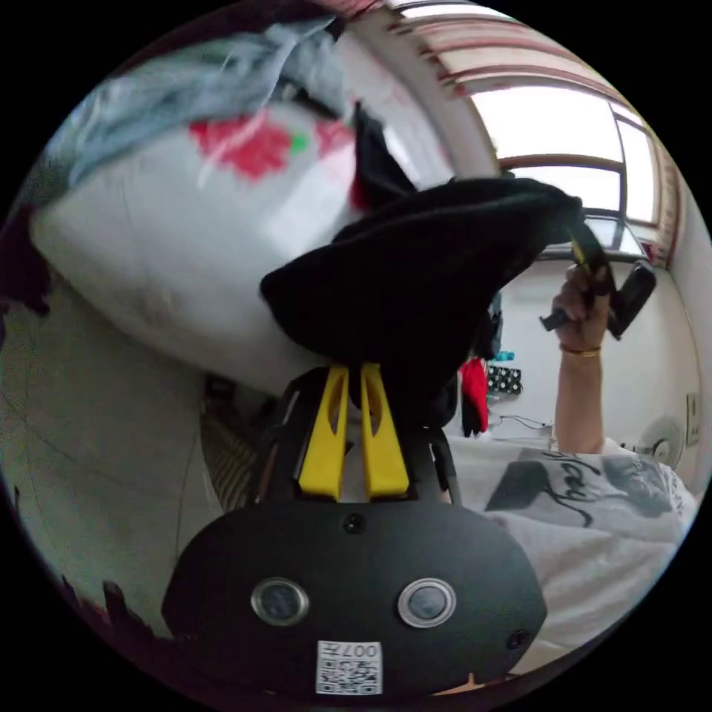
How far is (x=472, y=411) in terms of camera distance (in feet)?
3.180

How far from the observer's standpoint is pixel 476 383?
0.937m
